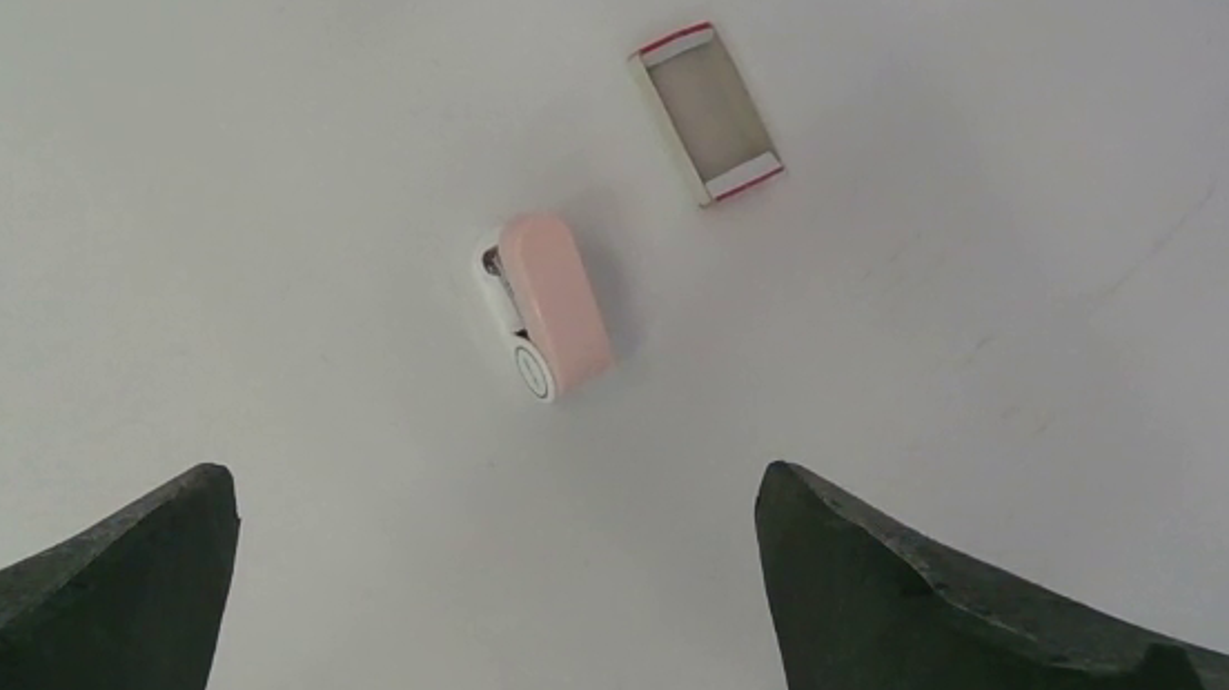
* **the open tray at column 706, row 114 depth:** 38.8 centimeters.
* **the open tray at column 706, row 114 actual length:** 6.9 centimeters.
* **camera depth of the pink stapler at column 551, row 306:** 32.4 centimeters.
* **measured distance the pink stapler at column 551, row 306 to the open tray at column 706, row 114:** 12.4 centimeters.
